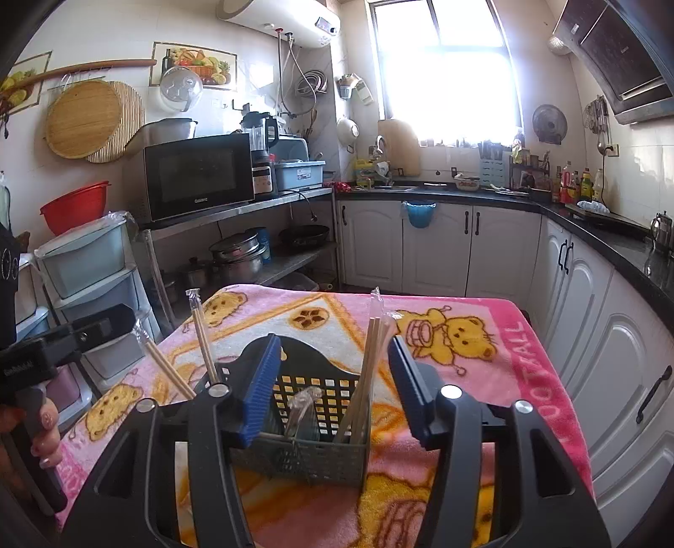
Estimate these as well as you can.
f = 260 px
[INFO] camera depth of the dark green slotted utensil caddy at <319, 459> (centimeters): 18.9
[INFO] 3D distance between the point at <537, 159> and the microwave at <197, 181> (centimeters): 197.0
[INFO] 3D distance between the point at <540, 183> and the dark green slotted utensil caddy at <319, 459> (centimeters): 189.9
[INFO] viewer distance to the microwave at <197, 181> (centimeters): 73.7
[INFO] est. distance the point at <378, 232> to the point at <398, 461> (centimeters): 140.6
